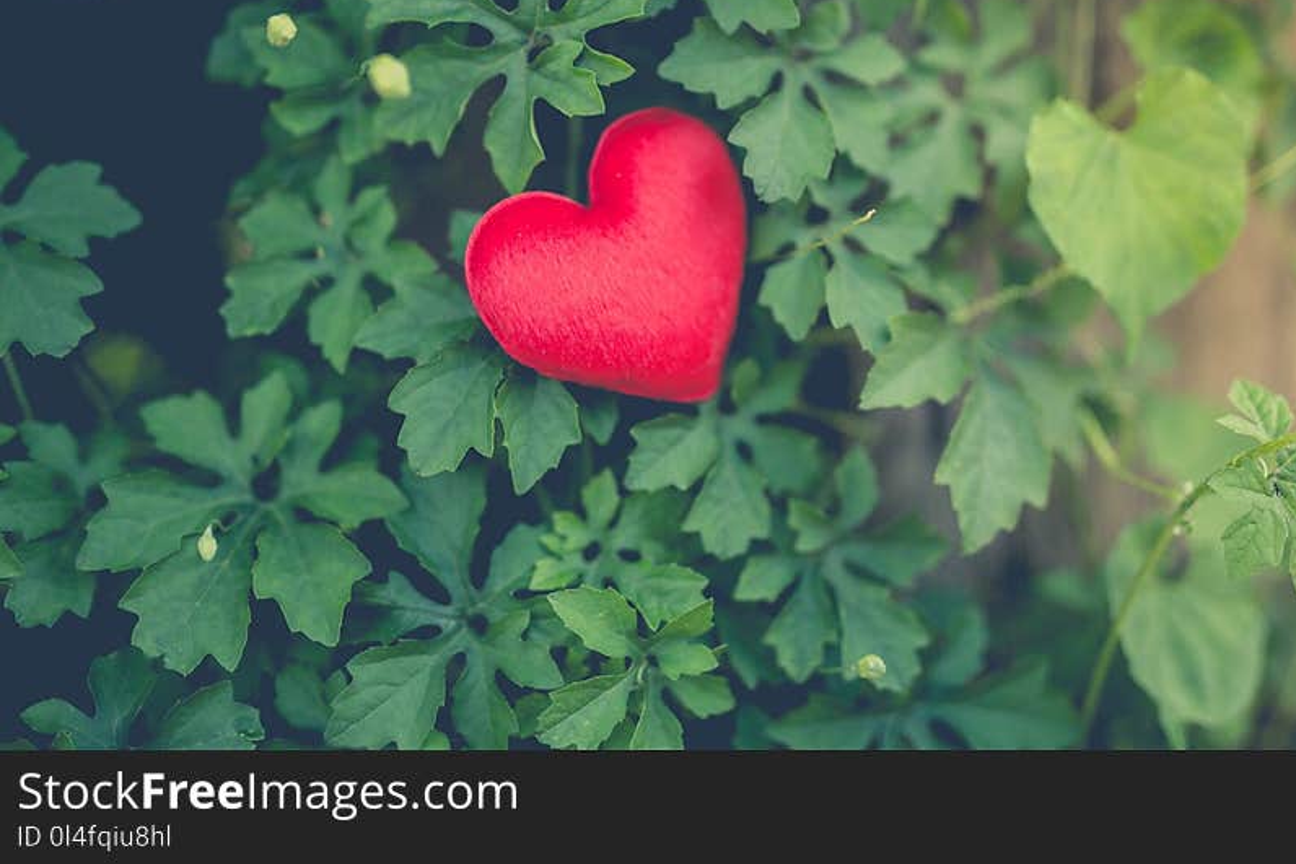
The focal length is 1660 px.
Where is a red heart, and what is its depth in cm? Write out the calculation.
Pixel: (621, 264)
Edge pixels: (520, 362), (728, 163)
Apparent size = √((728 - 520)² + (362 - 163)²) = 288 px
True size ≈ 4.6 cm
Distance from the camera = focal length × true size / apparent size = 1660 × 4.6 / 288 = 26.5 cm
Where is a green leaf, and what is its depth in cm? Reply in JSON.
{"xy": [513, 33], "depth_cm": 26.5}
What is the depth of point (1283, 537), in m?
0.248
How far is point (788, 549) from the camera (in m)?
0.292
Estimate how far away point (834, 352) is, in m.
0.316
